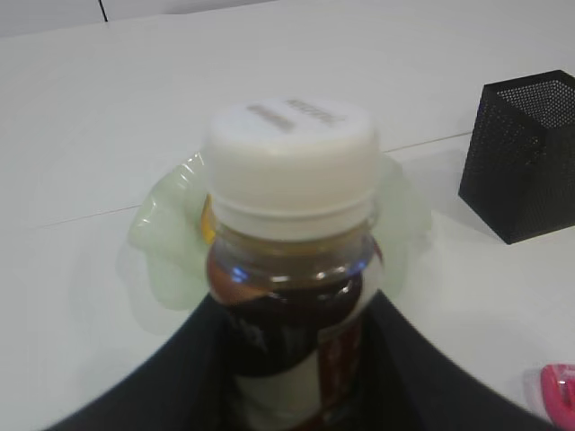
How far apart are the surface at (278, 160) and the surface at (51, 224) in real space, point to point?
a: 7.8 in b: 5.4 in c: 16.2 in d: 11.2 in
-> c
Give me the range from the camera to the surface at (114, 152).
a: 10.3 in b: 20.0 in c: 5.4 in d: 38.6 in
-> b
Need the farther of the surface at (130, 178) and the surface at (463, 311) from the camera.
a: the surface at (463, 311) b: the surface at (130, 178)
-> b
